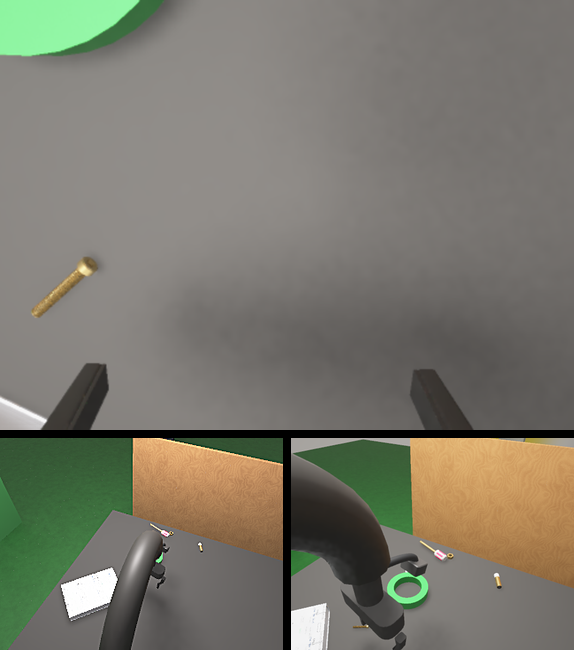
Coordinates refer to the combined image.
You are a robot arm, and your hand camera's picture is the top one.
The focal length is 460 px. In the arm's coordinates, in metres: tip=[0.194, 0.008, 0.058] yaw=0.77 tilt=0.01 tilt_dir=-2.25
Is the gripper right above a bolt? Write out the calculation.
Bolt: pixel (66, 286)
Going straight down, the gripper lands at: (261, 294)
Gap right in the picture ≈ -0.080 m
Gap up in the picture ≈ 0.005 m
Picture right, in the arm's axes = (cos(yaw), sin(yaw)) = (cos(0.77), sin(0.77)) = (0.718, 0.696)
Picture up, in the arm's axes = (-sin(yaw), cos(yaw)) = (-0.696, 0.718)
Move = gap right × picture right + gap up × picture up = -0.080 × (0.718, 0.696) + 0.005 × (-0.696, 0.718) = (-0.061, -0.052) m
Target = tip + move = (0.194, 0.008) + (-0.061, -0.052) = (0.133, -0.044) m
Length of the move = √((-0.061)² + (-0.052)²) = 0.080 m
Lined up (within 0.02 m)? 0.080 ≥ 0.02, so no
